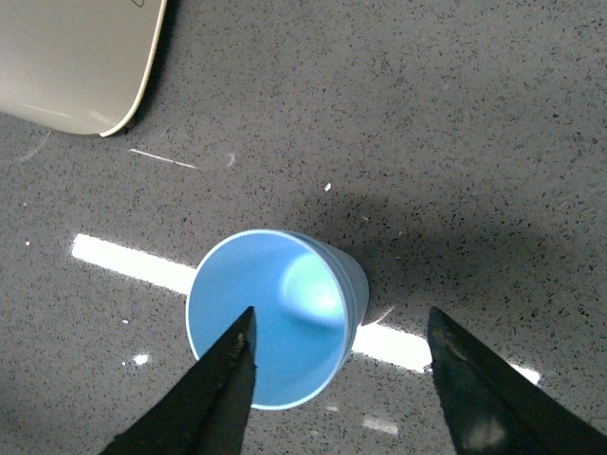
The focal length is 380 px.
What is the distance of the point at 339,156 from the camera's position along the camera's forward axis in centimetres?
25.3

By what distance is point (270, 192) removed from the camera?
0.270m

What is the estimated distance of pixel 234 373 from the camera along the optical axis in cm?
7.6

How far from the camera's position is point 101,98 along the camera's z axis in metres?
0.273

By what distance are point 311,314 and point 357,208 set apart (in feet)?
0.245

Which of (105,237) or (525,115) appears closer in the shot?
(525,115)

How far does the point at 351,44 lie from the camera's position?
0.837ft

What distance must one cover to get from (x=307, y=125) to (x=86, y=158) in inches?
8.29

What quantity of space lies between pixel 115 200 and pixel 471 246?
0.280m

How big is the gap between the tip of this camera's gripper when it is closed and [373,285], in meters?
0.144

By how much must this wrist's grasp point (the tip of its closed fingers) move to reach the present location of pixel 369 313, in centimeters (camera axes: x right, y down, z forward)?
(3.3, 2.9, 13.8)

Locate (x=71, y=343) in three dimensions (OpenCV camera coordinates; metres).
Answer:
(-0.204, 0.098, 0.328)

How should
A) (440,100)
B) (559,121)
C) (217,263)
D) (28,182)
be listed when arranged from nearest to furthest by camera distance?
(217,263)
(559,121)
(440,100)
(28,182)

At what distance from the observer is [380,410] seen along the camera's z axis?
232mm

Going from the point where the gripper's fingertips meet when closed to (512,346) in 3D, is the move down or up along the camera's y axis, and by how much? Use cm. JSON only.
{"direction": "down", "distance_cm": 4.1}

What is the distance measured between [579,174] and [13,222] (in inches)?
18.23

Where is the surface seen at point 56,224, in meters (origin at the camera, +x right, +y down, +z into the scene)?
(-0.228, -0.007, 0.344)

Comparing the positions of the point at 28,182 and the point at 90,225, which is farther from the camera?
the point at 28,182

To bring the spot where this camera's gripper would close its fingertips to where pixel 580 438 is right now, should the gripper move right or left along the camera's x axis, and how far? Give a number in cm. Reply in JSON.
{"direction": "right", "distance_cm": 3.6}

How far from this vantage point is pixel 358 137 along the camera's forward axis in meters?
0.249

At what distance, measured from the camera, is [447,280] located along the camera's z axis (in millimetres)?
223

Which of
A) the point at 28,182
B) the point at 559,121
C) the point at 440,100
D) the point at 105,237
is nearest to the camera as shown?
the point at 559,121

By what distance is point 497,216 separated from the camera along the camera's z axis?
21.6cm

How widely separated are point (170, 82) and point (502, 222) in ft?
0.886

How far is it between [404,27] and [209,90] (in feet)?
0.495

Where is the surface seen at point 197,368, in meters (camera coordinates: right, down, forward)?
(-0.021, 0.027, 0.075)

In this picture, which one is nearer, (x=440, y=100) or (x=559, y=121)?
(x=559, y=121)
